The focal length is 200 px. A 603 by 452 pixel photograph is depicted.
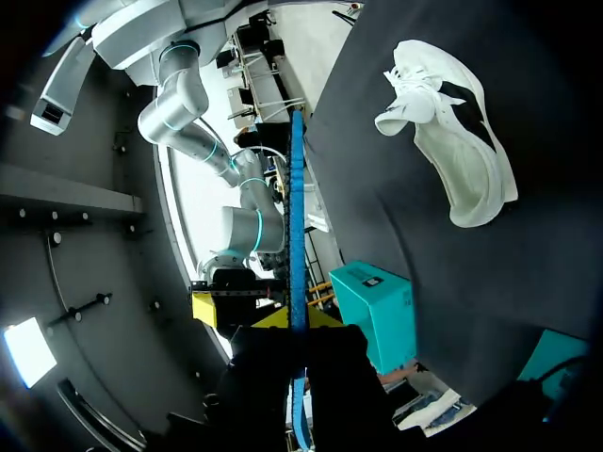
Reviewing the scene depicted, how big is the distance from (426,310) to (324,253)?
3.00m

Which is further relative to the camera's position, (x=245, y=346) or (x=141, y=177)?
(x=141, y=177)

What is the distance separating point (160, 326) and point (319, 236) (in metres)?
3.10

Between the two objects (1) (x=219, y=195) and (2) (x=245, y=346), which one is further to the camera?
(1) (x=219, y=195)

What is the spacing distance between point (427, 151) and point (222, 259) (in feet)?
1.23

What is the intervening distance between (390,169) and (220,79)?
4.29 meters

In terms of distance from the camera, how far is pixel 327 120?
2.091 feet

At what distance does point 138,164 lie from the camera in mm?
2479

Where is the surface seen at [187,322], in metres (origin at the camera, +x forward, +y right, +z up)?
(2.747, -1.927, -1.566)

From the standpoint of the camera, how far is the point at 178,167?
296.3 centimetres

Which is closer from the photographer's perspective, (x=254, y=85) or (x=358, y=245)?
(x=358, y=245)

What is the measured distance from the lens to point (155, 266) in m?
2.62

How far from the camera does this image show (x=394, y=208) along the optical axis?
0.46 meters

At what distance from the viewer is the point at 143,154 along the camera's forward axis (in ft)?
8.22

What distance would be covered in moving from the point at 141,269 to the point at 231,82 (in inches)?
150.82

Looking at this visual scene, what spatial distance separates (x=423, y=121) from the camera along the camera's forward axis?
0.483 ft

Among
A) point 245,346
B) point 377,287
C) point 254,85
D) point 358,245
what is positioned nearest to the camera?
point 245,346

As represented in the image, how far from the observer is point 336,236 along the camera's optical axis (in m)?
1.01

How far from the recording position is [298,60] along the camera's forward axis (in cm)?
216.6

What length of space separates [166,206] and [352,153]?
3.06 meters

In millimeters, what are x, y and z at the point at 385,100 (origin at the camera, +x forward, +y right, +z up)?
(330, 184, 280)

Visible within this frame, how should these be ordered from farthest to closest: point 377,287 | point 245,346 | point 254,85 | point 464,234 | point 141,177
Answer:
point 254,85 > point 141,177 > point 377,287 > point 464,234 > point 245,346

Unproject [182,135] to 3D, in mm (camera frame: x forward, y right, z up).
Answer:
(405, -303, 247)
